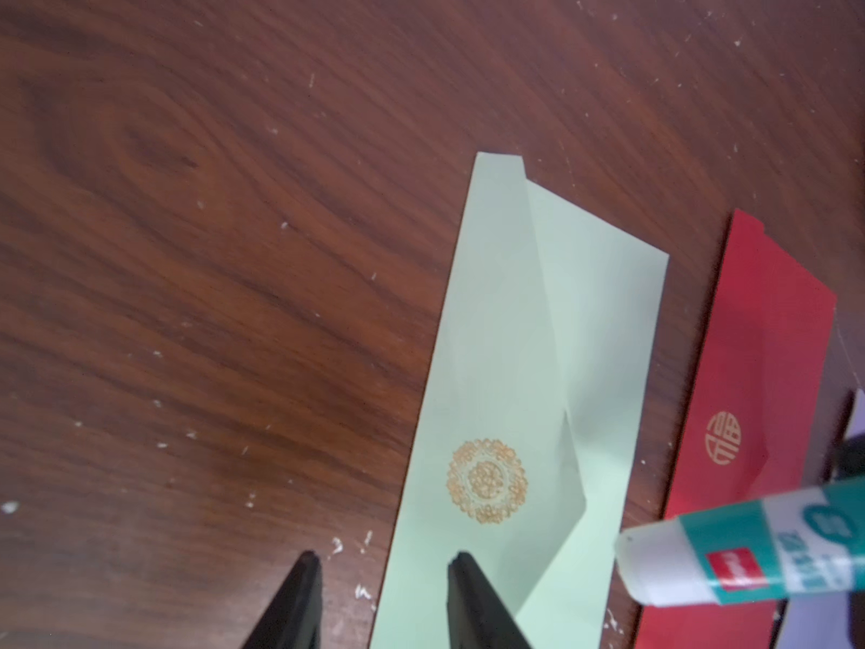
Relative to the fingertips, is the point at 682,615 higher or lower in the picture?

lower

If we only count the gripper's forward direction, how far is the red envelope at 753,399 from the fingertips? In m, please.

around 0.104 meters

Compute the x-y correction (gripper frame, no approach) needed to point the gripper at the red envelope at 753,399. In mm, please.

right by 203 millimeters, down by 23 millimeters

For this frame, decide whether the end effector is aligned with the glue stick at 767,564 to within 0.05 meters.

nope

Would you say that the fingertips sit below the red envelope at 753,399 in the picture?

yep

